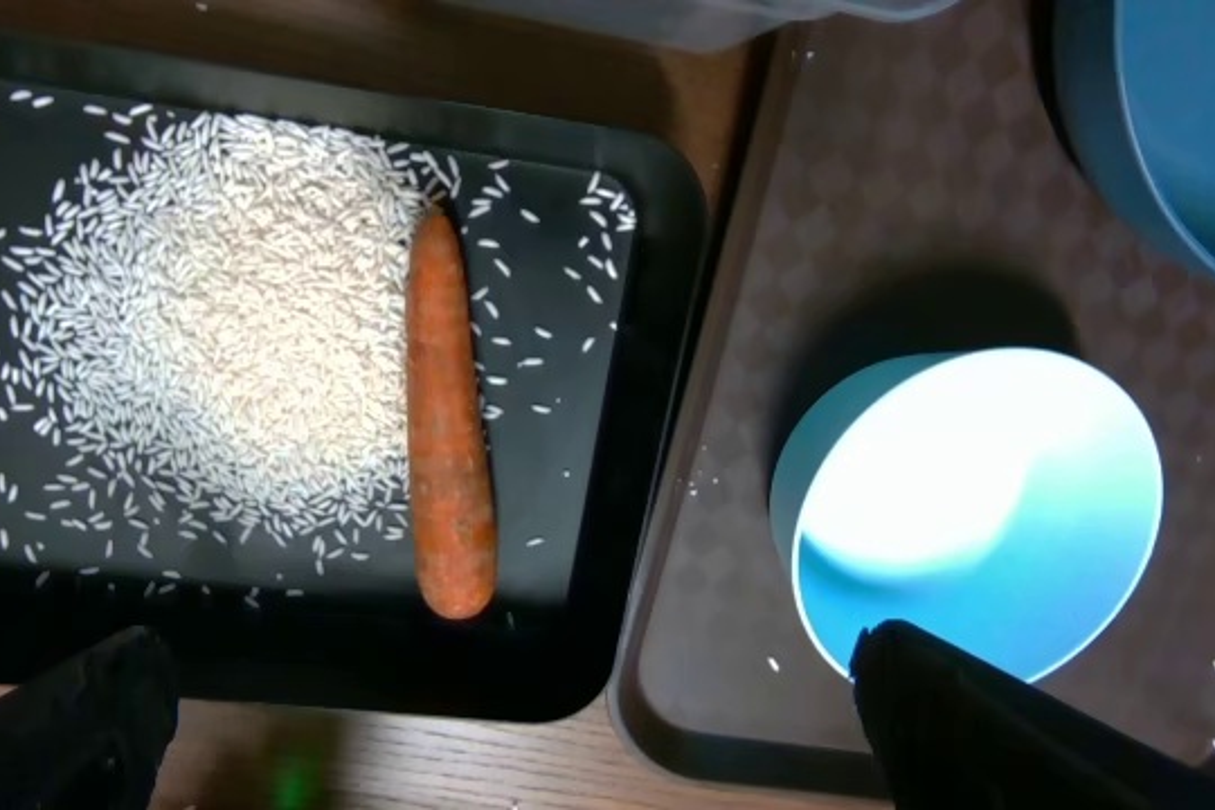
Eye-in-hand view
where is the pale blue bowl at 982,451 relative to the carrot at 451,493 in camera left/right, up/down, forward/back terms?
[A] left by 0.19 m, up by 0.01 m, forward by 0.03 m [B] right by 0.19 m, up by 0.01 m, forward by 0.03 m

[B] right by 0.19 m, up by 0.01 m, forward by 0.03 m

Is the carrot narrow enough relative to a 0.009 m gripper opening?
[A] No [B] Yes

[A] No

